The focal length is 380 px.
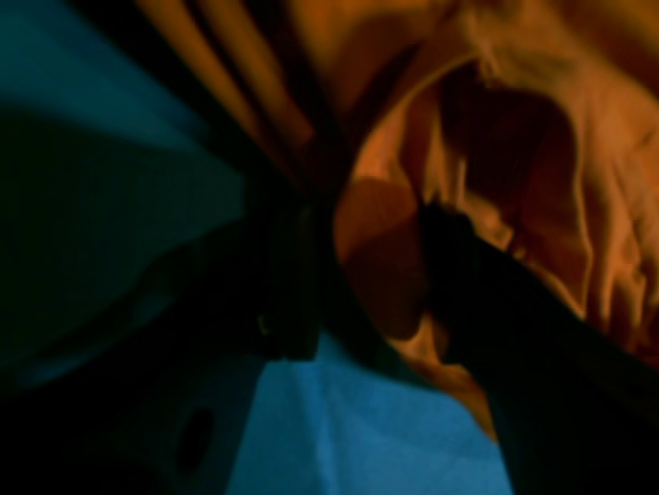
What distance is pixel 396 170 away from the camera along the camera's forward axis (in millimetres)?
99

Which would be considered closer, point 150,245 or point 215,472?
point 215,472

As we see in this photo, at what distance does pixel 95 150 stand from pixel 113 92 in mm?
16

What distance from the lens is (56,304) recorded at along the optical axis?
4.36 inches

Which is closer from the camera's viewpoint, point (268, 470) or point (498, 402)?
point (498, 402)

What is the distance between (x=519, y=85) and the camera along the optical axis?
0.088 m

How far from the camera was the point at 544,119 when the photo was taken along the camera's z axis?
95 mm

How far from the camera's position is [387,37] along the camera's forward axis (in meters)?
0.097

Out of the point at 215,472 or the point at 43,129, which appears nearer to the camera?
the point at 215,472

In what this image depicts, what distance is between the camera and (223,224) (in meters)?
0.117

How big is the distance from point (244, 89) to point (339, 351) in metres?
0.085

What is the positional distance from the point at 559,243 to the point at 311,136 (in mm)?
80

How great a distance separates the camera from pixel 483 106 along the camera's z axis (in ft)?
0.323

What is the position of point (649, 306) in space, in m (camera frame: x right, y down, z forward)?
(0.111, 0.021, 0.118)

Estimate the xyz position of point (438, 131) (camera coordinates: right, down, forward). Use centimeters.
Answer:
(3.0, -3.1, 9.9)

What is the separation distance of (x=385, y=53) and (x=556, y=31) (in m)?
0.062

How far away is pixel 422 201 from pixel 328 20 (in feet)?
0.167

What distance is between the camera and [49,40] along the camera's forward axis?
0.104 metres

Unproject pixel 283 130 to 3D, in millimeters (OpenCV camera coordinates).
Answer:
(-12, -31, 101)

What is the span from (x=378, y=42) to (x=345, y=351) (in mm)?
95

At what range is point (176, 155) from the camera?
112mm
